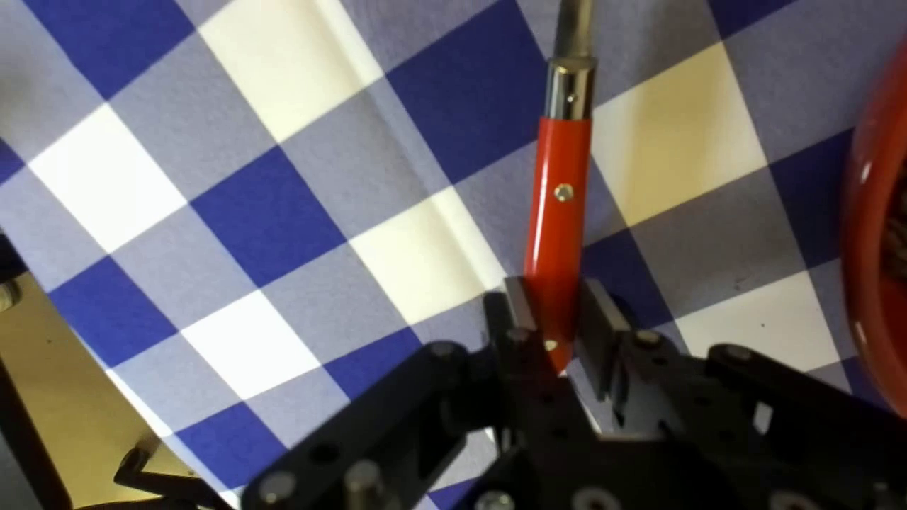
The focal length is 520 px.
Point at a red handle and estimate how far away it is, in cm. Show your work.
Location: (562, 156)
Edges: (527, 242), (581, 246)
Size in the image = √((581 - 527)² + (246 - 242)²) = 54 px
Physical size ≈ 1.6 cm
Distance from the camera = focal length × physical size / size in the image = 520 × 1.6 / 54 = 15.4 cm
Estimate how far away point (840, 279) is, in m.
0.176
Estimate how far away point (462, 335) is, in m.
0.205
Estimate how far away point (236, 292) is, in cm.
20.8
